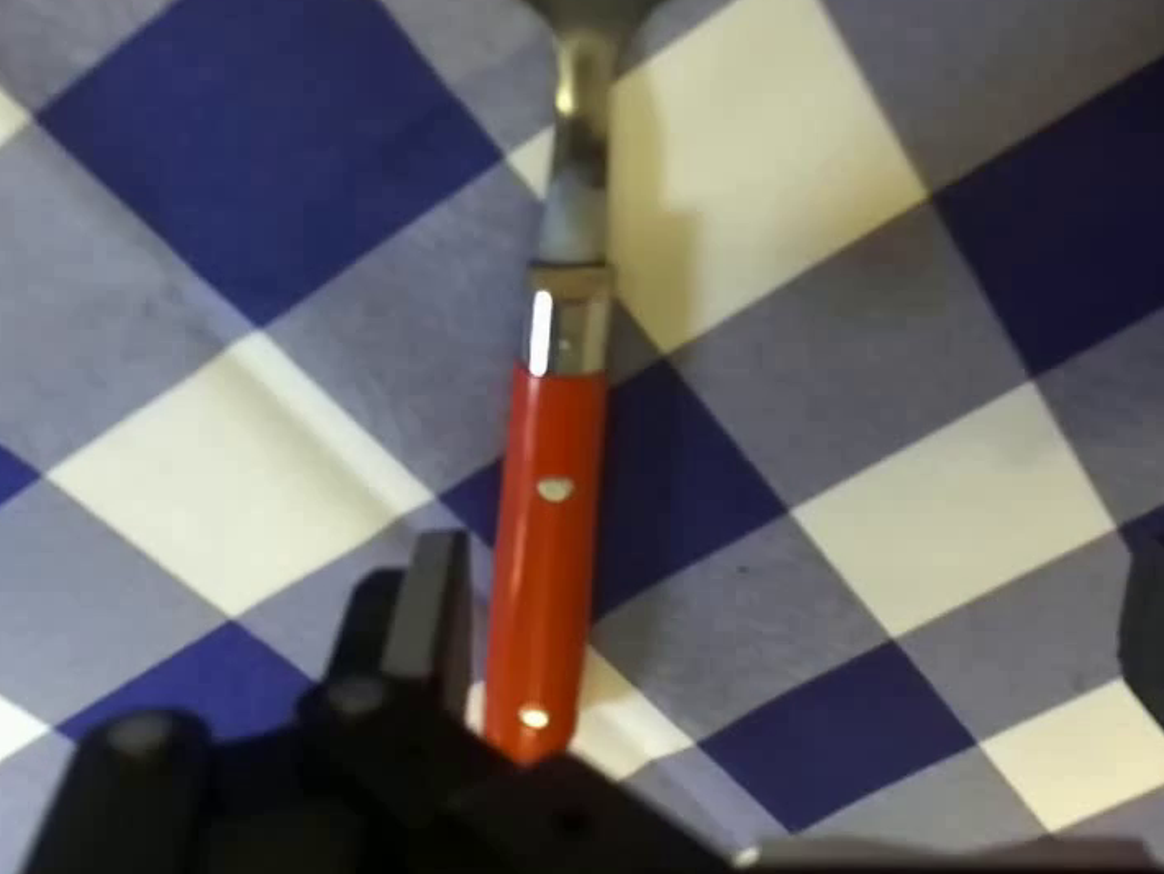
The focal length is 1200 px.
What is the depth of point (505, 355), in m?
0.184
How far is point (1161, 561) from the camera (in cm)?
15.2
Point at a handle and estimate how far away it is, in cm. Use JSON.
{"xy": [561, 382], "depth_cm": 17.6}
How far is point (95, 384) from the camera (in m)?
0.179
